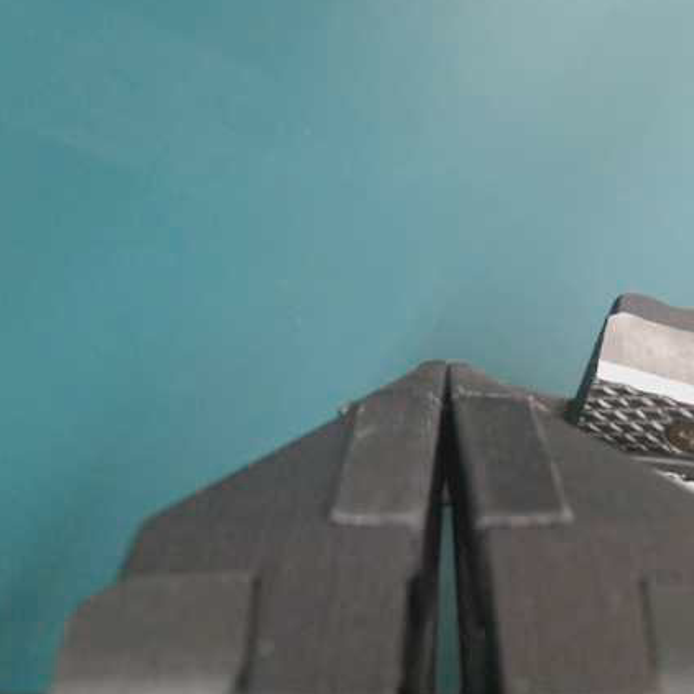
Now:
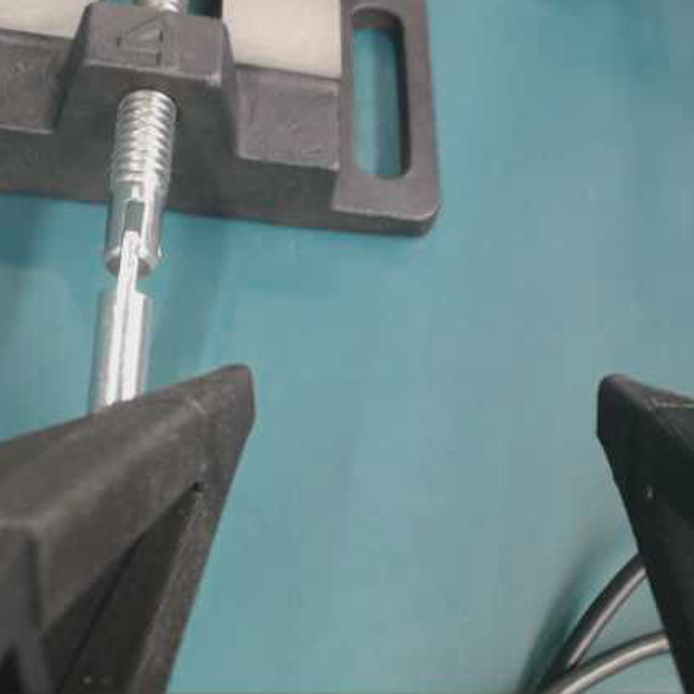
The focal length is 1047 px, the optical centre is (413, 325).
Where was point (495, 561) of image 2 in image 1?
out of view
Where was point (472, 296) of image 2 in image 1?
out of view
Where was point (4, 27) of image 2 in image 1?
out of view
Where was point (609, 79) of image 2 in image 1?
out of view
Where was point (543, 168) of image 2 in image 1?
out of view
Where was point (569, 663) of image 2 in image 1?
out of view
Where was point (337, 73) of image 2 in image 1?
out of view
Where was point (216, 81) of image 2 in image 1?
out of view
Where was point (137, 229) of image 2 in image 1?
out of view
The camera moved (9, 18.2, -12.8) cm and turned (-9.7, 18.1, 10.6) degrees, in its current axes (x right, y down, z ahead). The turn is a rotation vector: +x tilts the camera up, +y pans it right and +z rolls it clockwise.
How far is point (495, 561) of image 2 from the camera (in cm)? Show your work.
Same point in image 1: out of view, so can't triangulate
Depth ~ 26.1 cm
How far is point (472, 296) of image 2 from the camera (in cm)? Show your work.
Same point in image 1: out of view, so can't triangulate
Depth ~ 29.9 cm
